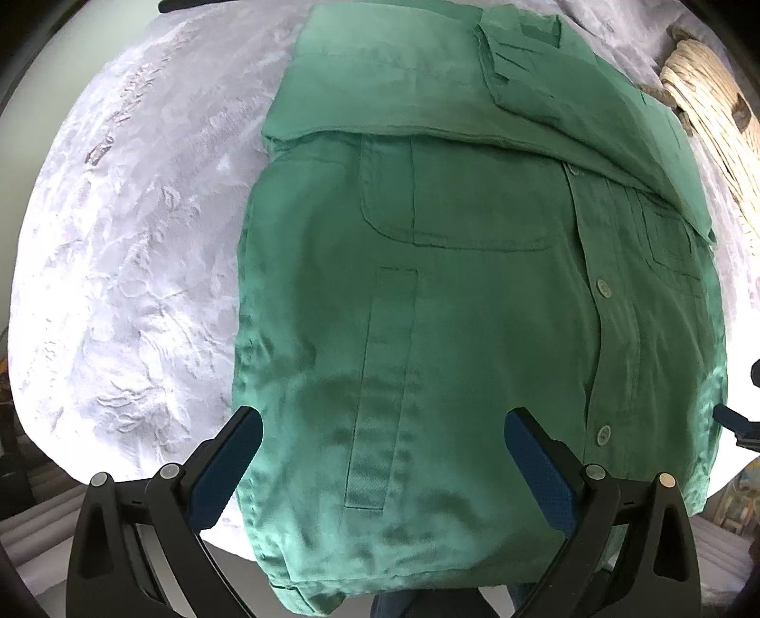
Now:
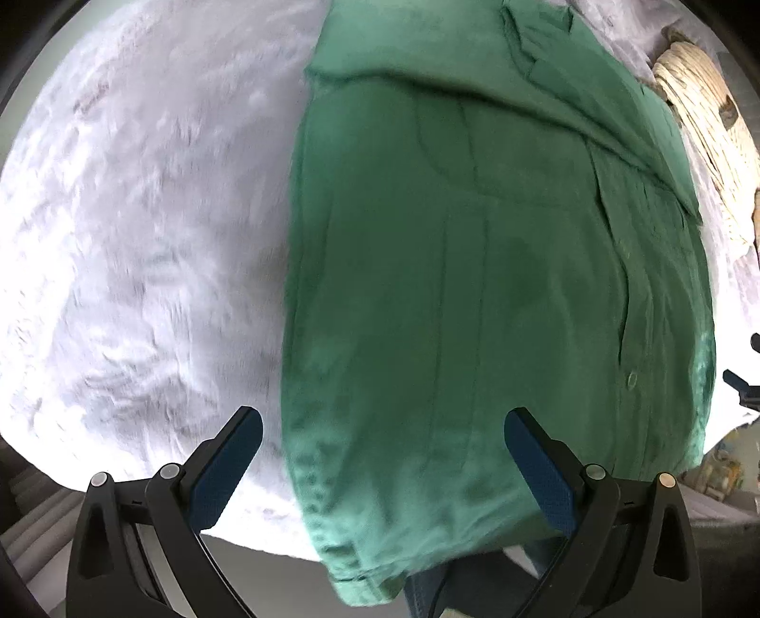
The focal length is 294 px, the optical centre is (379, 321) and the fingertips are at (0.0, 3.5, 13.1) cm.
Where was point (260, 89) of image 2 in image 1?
[226, 155]
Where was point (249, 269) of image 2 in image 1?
[212, 326]
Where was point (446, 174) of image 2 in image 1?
[381, 230]
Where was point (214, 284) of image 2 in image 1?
[189, 336]
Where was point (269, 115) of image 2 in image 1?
[231, 183]
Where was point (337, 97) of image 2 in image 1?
[287, 159]
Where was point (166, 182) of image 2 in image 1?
[153, 245]
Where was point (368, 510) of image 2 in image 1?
[291, 532]
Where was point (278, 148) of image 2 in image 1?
[235, 217]
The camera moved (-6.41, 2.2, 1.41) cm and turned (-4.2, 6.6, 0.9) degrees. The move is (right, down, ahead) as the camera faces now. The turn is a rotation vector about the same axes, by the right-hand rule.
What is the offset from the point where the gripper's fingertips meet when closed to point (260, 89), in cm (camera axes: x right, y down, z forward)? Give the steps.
In image 1: (226, 155)
Lens distortion: too large to triangulate
Depth by eye ≈ 15.2 cm
Right of the camera ≈ -8.8 cm
Down from the camera ≈ -17.1 cm
Offset = (right, down, depth) - fingertips = (-8.8, -17.1, 15.2) - (0.0, 3.5, 13.1) = (-8.8, -20.6, 2.1) cm
Would the fingertips close on that exact spot? no
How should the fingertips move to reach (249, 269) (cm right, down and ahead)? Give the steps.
In image 1: (212, 326)
Lens distortion: too large to triangulate
Depth by eye ≈ 15.4 cm
Right of the camera ≈ -7.5 cm
Down from the camera ≈ -2.9 cm
Offset = (right, down, depth) - fingertips = (-7.5, -2.9, 15.4) - (0.0, 3.5, 13.1) = (-7.5, -6.4, 2.3) cm
Would the fingertips close on that exact spot? no
